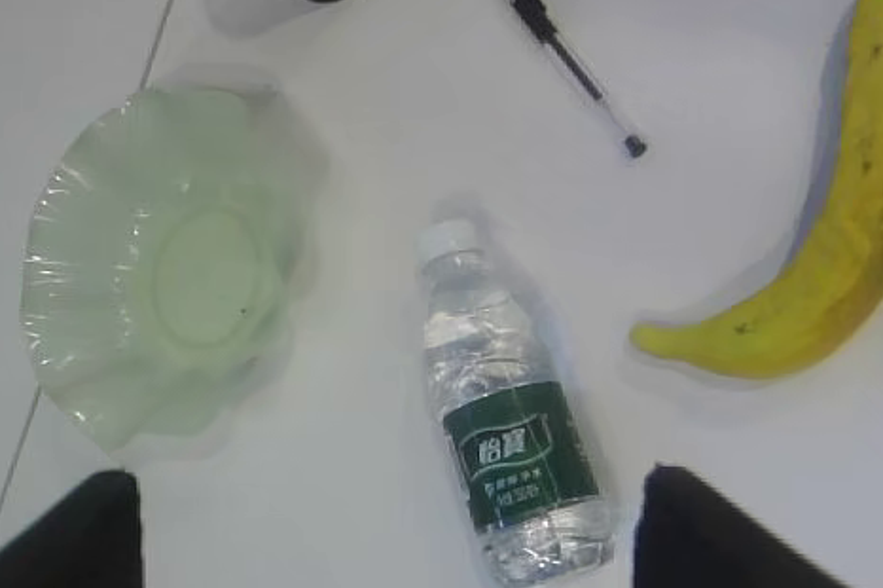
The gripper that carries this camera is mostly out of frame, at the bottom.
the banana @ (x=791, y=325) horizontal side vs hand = right
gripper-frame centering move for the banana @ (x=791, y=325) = right 169 mm, down 76 mm
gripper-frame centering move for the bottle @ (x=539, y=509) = right 70 mm, down 160 mm
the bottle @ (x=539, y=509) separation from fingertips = 302 mm
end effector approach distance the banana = 255 mm
